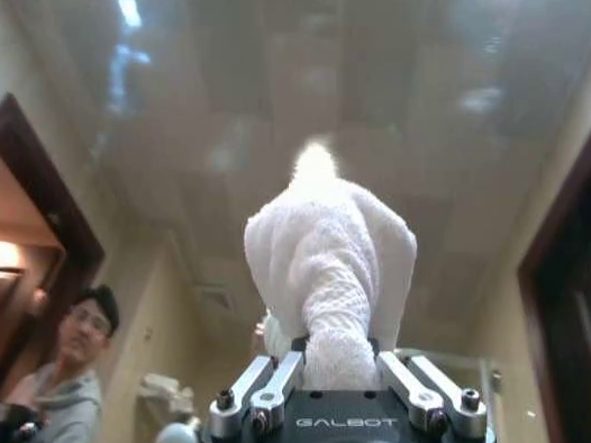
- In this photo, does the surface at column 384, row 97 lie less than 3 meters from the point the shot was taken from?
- Yes.
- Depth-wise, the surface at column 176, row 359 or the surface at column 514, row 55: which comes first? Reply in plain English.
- The surface at column 514, row 55 is the nearer one.
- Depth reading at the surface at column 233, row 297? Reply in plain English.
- It's about 2.60 meters away.
